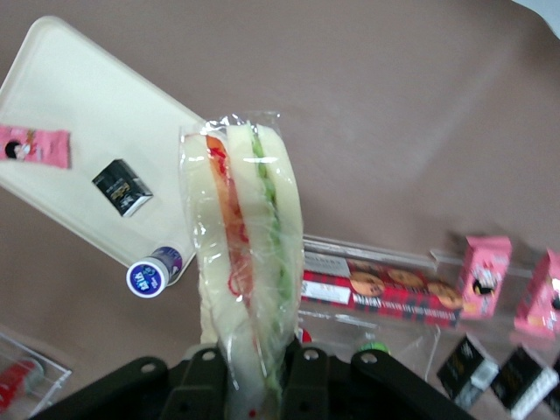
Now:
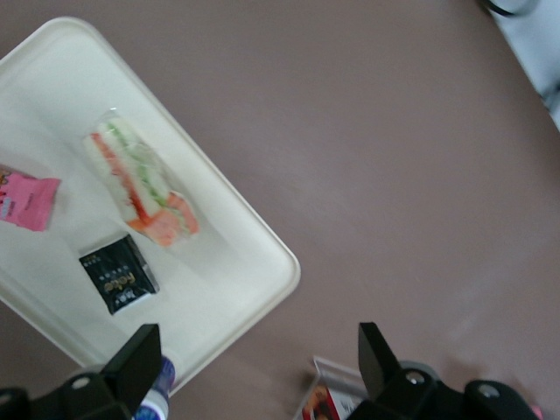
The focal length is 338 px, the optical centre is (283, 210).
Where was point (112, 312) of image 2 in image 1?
[122, 215]
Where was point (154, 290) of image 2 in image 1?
[145, 194]
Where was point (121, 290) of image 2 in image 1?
[122, 196]
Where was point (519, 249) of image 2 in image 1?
[459, 95]
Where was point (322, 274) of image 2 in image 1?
hidden
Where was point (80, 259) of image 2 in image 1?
[93, 180]
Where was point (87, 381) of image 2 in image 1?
on the gripper
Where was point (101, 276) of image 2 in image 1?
[107, 189]
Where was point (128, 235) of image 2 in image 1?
[120, 159]
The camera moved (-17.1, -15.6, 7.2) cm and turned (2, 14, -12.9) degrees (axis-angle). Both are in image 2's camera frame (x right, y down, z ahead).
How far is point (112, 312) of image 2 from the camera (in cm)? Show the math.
Same point in image 1: (122, 215)
Lens distortion: small
With the camera's turn undone = (122, 215) rotated by (-2, -14, 12.9) degrees = (8, 176)
Disparity in y = 176 - 312 = -136 px
Pixels from centre = 176 - 210 = -34 px
Depth = (focal length * move down - pixels from centre * move ahead) / disparity = (338 * (-15.6) - (-34) * 7.2) / (-136) = (-5272.8 - (-244.8)) / (-136) = -5028 / (-136) = 37.0 cm
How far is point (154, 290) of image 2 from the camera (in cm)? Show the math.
Same point in image 1: (145, 194)
Lens distortion: small
With the camera's turn undone = (145, 194) rotated by (-2, -14, 12.9) degrees = (44, 159)
Disparity in y = 159 - 290 = -131 px
Pixels from centre = 159 - 210 = -51 px
Depth = (focal length * move down - pixels from centre * move ahead) / disparity = (338 * (-15.6) - (-51) * 7.2) / (-131) = (-5272.8 - (-367.2)) / (-131) = -4905.6 / (-131) = 37.4 cm
